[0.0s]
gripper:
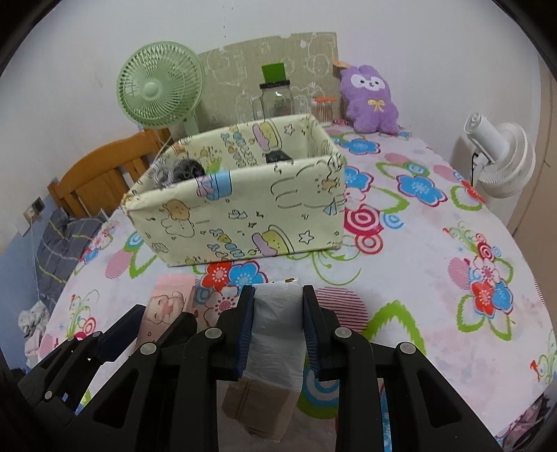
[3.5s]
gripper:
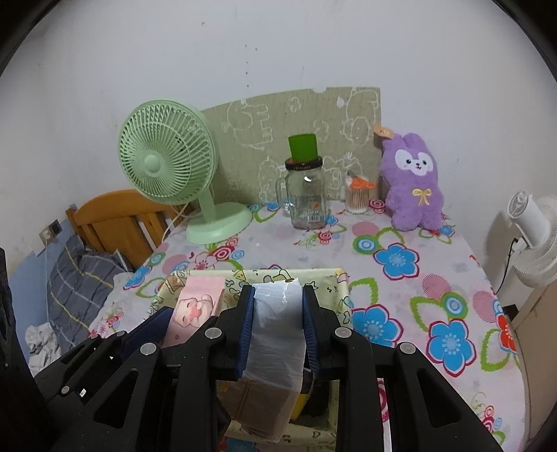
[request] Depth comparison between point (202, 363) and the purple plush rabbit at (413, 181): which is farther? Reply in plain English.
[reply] I think the purple plush rabbit at (413, 181).
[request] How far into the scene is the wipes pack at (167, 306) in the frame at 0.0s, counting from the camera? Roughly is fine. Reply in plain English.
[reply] About 13 centimetres from the camera.
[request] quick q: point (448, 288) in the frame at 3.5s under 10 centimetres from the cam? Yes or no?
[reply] No.
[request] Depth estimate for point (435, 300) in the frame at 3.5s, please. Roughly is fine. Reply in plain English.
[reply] Point (435, 300) in the frame at 3.5s sits about 23 centimetres away.
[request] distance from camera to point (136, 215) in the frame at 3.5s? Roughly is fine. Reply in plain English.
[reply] It's roughly 69 centimetres from the lens.
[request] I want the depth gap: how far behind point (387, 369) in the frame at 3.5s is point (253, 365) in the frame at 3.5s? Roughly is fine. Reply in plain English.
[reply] Point (253, 365) in the frame at 3.5s sits 4 centimetres further back.
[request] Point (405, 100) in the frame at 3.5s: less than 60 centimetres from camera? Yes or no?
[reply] Yes.
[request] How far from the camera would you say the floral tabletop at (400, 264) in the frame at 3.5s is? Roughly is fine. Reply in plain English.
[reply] Estimated at 30 centimetres.
